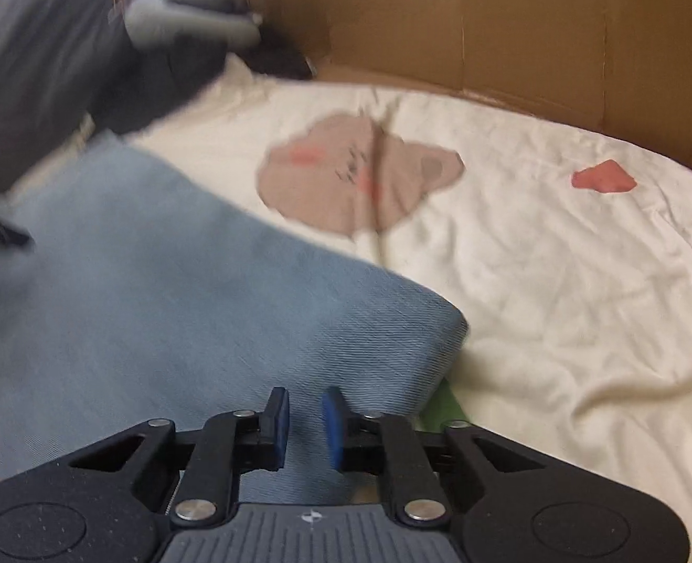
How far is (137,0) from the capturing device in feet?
1.718

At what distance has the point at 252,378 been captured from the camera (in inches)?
7.26

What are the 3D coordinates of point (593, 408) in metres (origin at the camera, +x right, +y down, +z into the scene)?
(0.122, 0.059, 0.155)

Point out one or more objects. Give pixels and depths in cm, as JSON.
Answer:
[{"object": "cream cartoon-print bedsheet", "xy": [554, 284], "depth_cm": 21.7}]

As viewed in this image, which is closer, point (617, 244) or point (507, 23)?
point (617, 244)

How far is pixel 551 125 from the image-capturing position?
36.3cm

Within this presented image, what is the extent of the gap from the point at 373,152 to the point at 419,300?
0.683 ft

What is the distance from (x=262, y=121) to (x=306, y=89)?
4.59 inches

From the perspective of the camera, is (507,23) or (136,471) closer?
(136,471)

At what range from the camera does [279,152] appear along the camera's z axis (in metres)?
0.383

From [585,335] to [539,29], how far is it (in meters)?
0.372

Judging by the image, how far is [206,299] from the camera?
224 mm

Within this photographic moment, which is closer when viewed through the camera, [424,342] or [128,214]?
[424,342]

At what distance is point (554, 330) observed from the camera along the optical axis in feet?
0.634

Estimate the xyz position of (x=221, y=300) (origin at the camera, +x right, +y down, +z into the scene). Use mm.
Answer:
(-73, 11, 221)

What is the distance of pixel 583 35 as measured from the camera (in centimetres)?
30.0

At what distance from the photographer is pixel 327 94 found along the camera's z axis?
0.490m

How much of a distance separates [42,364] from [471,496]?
27.5cm
